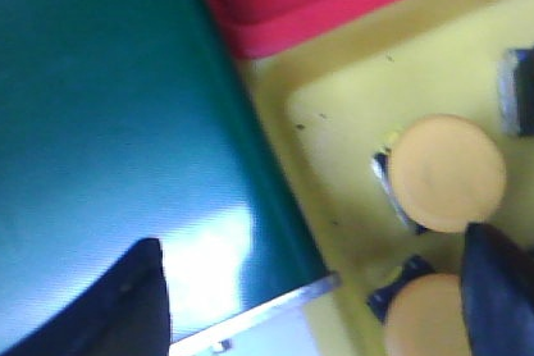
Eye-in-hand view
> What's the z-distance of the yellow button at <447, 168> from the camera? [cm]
20.6 cm
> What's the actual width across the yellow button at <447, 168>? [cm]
3.8 cm
